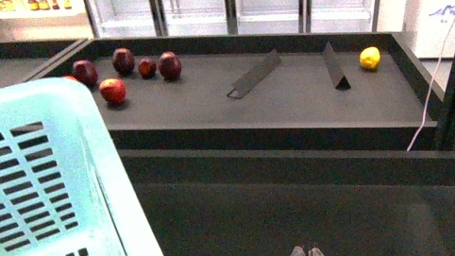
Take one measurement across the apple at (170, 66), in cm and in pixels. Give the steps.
True size ≈ 8.9 cm
Edge pixels: (170, 52), (170, 79)
Size in pixels = 79 - 52 = 27 px
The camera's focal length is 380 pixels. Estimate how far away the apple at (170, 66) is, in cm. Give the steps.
Depth = focal length · true size / size in pixels = 380 · 8.9 / 27 = 125.3 cm
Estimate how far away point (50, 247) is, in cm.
40.7
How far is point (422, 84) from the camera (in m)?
1.07
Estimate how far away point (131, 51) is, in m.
1.45
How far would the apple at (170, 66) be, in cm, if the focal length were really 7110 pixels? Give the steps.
Depth = focal length · true size / size in pixels = 7110 · 8.9 / 27 = 2343.7 cm
